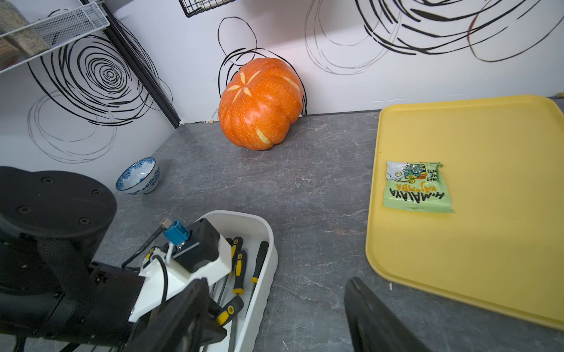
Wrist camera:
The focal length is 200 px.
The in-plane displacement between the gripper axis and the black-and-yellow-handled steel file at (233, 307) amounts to 5.4 cm to the left and 15.6 cm down.
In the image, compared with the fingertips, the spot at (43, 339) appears lower.
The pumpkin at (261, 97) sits 39.8 cm from the gripper's fingertips.
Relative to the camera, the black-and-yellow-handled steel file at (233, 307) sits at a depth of 24.2 cm.
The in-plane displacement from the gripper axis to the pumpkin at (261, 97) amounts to 3.6 cm to the left and 3.8 cm up.
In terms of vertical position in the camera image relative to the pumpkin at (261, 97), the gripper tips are further down.
